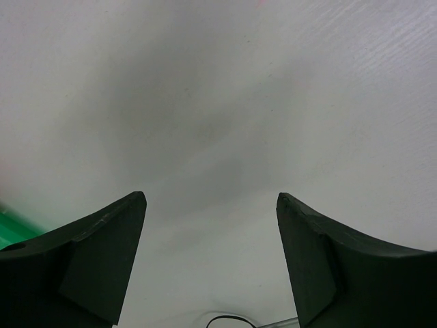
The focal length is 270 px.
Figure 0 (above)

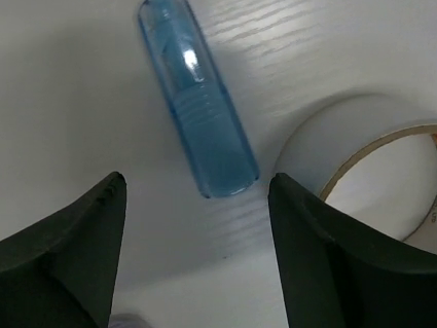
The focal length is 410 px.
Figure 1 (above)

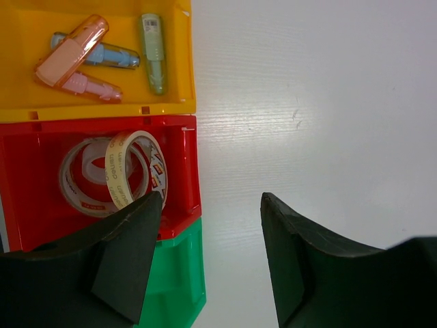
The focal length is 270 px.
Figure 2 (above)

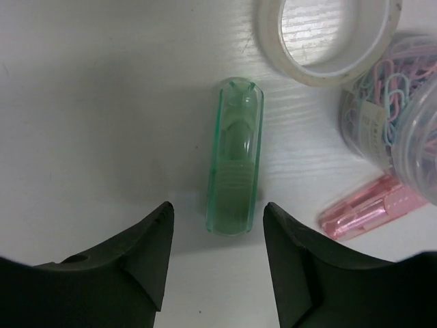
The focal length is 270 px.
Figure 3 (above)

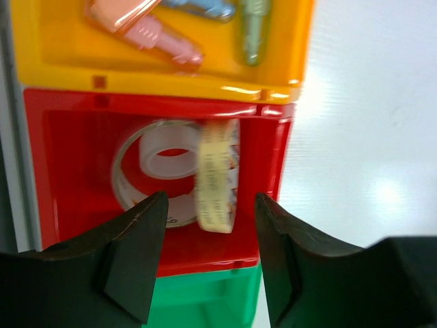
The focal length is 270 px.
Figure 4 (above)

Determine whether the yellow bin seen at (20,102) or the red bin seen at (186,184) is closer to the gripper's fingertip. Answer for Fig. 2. the red bin
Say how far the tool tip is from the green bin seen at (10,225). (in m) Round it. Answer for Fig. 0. approximately 0.23 metres
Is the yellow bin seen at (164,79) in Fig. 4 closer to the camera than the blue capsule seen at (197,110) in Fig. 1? yep
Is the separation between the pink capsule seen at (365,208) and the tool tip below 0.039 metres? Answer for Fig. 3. nope
